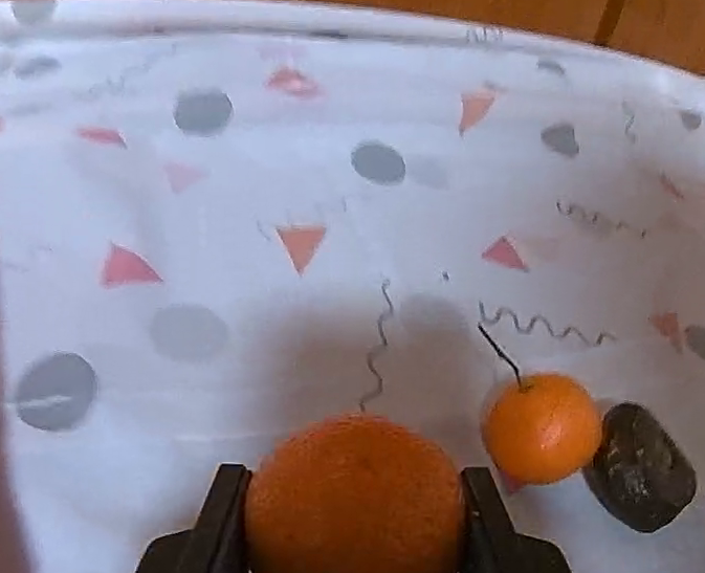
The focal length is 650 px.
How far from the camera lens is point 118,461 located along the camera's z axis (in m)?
0.19

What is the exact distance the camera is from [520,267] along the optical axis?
0.32m

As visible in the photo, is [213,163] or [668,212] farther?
[668,212]

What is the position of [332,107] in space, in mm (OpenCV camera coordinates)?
(-11, -102, 356)

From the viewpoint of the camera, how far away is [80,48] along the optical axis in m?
0.39

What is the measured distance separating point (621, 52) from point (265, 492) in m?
0.59

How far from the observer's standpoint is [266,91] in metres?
0.34

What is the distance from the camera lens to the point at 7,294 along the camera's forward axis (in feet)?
0.74

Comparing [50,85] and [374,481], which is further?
[50,85]

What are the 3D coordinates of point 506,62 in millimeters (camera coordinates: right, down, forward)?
(125, -184, 495)

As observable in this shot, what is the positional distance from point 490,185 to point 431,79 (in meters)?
0.12

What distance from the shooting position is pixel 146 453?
0.640ft

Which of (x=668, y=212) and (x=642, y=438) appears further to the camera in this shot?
(x=668, y=212)

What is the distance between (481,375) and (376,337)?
4.6cm

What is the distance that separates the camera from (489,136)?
39.0 cm

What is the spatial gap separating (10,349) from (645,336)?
0.29 m

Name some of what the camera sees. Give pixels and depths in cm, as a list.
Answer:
- big orange (354, 523): 9.3 cm

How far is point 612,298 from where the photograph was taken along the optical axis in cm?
31.7
